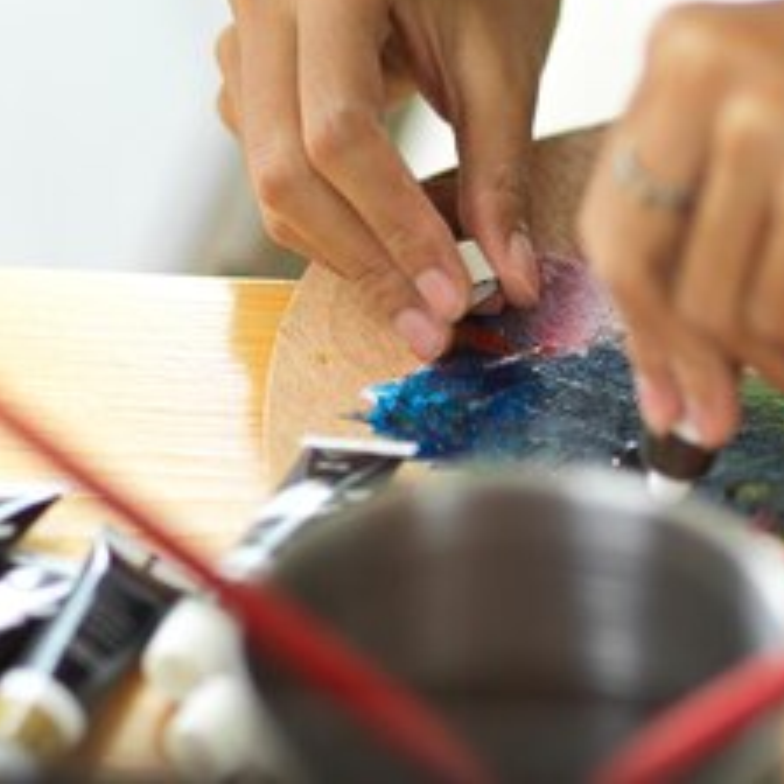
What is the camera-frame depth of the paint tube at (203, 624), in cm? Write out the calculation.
Opposite edges: (369, 439), (150, 684)
True size across the line of sight ≈ 11.2 cm
Apparent size = √((369 - 150)² + (684 - 439)²) = 329 px
Focal length ≈ 2330 px
Depth = focal length × true size / apparent size = 2330 × 11.2 / 329 = 79.3 cm
